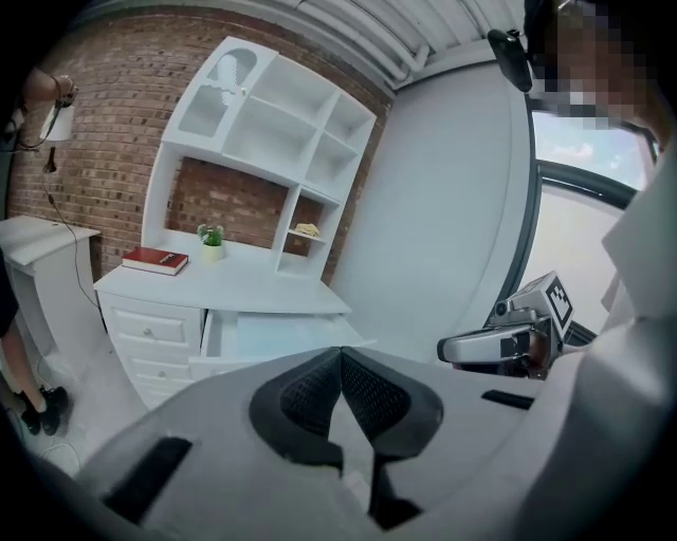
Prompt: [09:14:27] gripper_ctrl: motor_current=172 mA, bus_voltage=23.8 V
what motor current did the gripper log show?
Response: the log shows a motor current of 172 mA.

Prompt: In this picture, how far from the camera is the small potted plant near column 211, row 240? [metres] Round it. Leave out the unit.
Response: 0.66

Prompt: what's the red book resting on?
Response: the red book is lying on top of the white desk with the drawers.

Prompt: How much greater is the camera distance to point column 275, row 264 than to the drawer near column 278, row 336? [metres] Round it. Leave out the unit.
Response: 0.29

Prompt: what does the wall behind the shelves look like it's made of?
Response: reddish-brown brick

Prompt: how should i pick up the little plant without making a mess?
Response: grip it gently by the pot rather than the leaves, and keep it upright.

